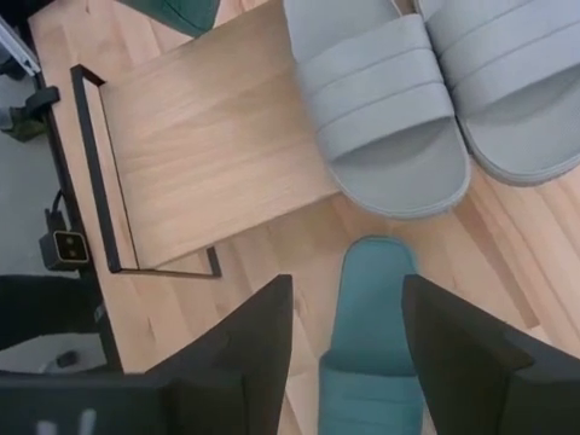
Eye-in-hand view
Does the spot at (272, 407) or the spot at (450, 132) sit farther from the camera? the spot at (450, 132)
Estimate depth: the spot at (551, 290). 379 millimetres
For this image, determine the depth of the spot at (364, 144). 279 millimetres
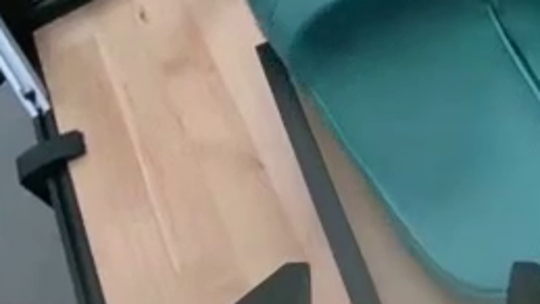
Does the spot at (42, 282) or the spot at (349, 46) sit farther from the camera? the spot at (42, 282)
Estimate depth: the spot at (188, 213). 550 millimetres
For this image, determine the depth of the spot at (315, 190). 314 millimetres
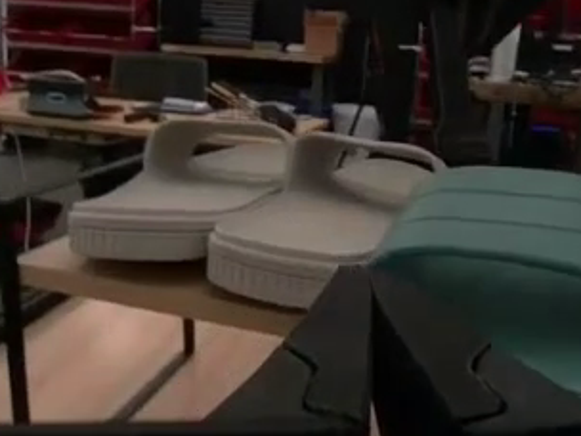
Does the spot at (509, 81) or the spot at (207, 222) sit farther from the camera? the spot at (509, 81)
Estimate depth: the spot at (293, 39). 4570 millimetres
For this image, determine the depth of the spot at (249, 8). 4571 millimetres
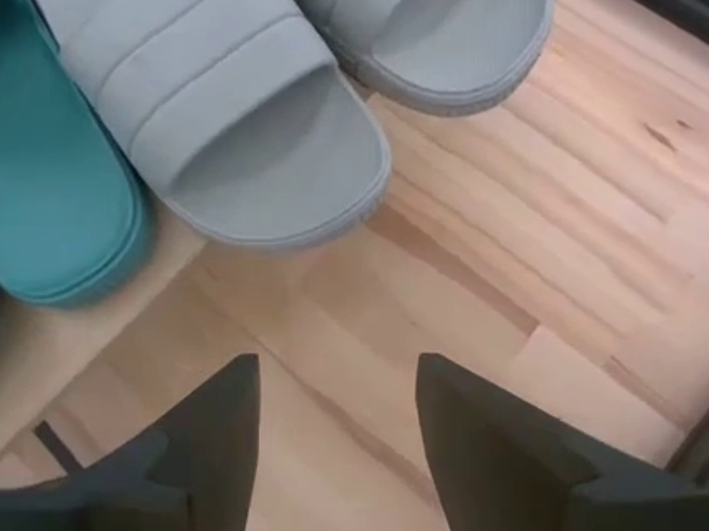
Does the spot at (85, 477) or the spot at (281, 311) sit farther from the camera? the spot at (281, 311)
Estimate depth: the spot at (550, 389). 388 millimetres
For this image, determine the depth of the spot at (588, 296). 401 millimetres
